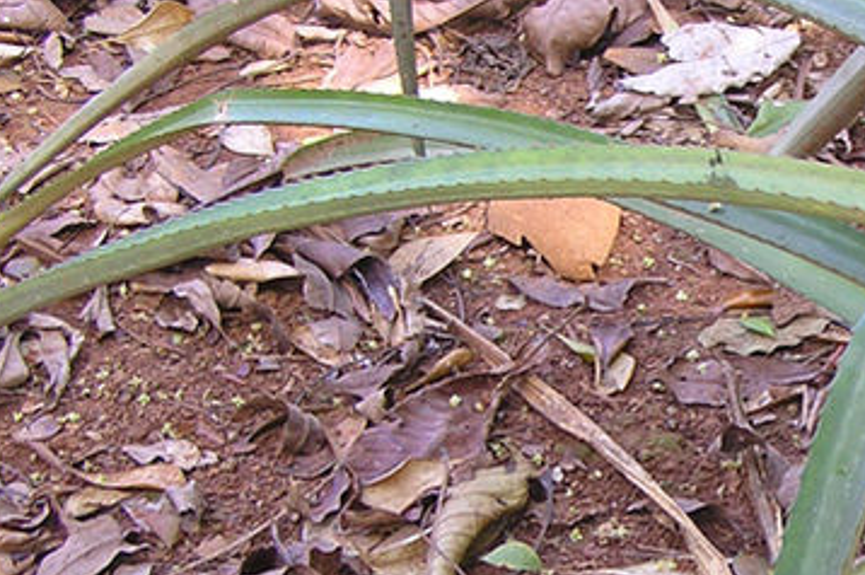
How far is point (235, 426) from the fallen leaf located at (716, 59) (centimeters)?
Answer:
Somewhere around 41 centimetres.
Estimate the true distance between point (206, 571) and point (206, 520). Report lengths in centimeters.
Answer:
Estimated: 4 centimetres.
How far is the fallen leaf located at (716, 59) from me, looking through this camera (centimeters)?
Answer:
I'd say 156 centimetres.
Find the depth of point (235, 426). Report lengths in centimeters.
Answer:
Estimated at 137 centimetres.
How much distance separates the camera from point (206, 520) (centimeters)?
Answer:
Depth: 132 centimetres.
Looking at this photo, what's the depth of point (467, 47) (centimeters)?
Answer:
I'd say 159 centimetres.
